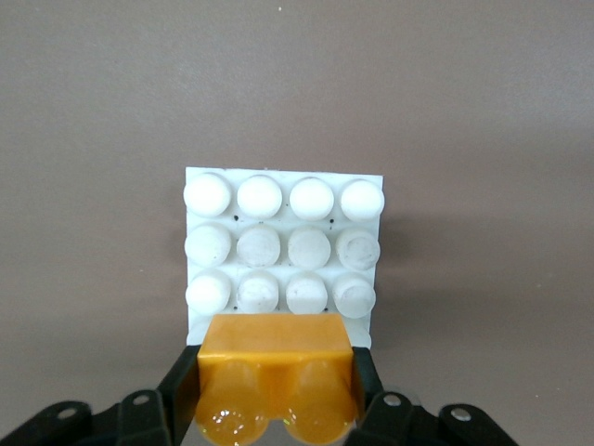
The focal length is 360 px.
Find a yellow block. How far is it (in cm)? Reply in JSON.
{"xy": [277, 370], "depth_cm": 14.1}
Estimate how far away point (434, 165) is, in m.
0.242
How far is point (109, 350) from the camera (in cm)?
25.3
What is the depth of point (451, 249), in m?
0.254
